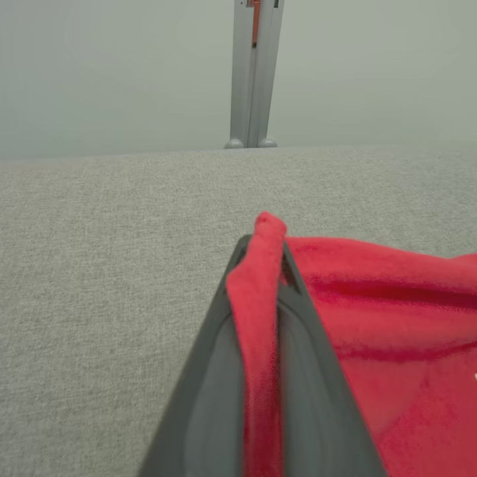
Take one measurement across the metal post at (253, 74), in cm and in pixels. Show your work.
Actual span ≈ 7.8 cm
Edge pixels: (231, 73), (274, 75)
Apparent span = √((274 - 231)² + (75 - 73)²) = 43 px
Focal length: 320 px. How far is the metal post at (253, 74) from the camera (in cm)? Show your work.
Distance = focal length × actual span / apparent span = 320 × 7.8 / 43 = 58.0 cm
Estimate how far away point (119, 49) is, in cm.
49.5
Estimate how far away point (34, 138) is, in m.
0.550
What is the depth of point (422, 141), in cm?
75.0
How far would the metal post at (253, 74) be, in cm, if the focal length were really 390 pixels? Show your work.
Distance = focal length × actual span / apparent span = 390 × 7.8 / 43 = 70.7 cm
